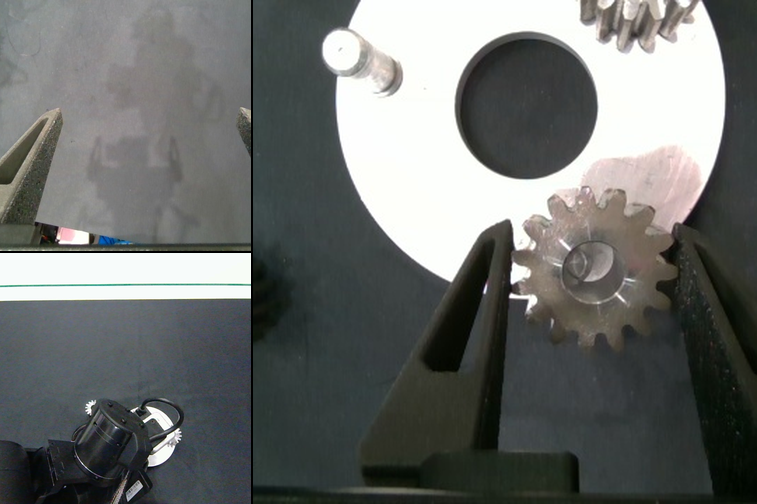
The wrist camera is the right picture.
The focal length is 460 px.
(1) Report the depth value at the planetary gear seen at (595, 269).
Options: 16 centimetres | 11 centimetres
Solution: 11 centimetres
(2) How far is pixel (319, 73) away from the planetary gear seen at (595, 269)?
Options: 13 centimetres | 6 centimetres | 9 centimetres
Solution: 13 centimetres
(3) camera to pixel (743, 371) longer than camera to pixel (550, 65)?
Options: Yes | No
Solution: No
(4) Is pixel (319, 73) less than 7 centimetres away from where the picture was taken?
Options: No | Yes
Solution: No
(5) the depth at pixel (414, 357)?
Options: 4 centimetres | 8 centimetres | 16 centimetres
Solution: 8 centimetres
